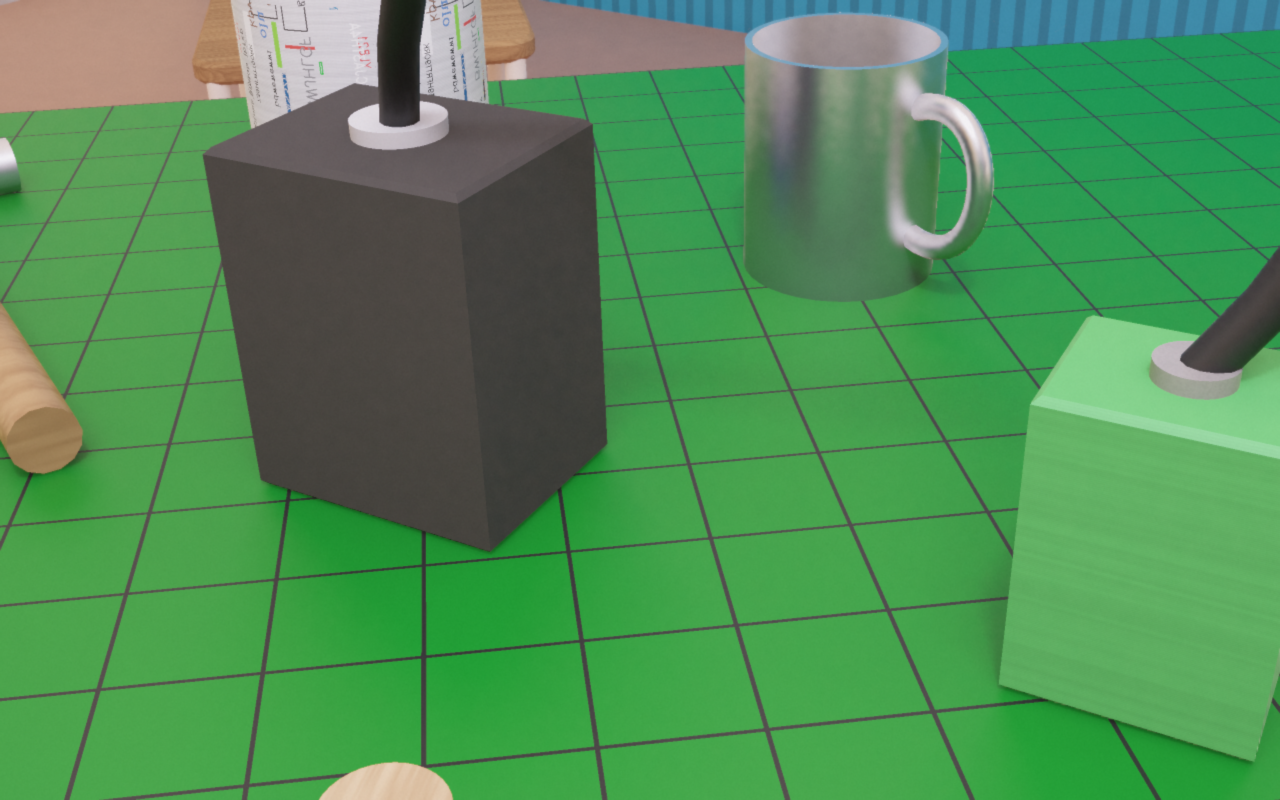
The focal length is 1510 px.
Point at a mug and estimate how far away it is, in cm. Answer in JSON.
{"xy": [852, 156], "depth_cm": 58.7}
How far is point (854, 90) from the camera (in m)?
0.574
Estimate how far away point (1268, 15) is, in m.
2.899
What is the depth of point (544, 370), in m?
0.471
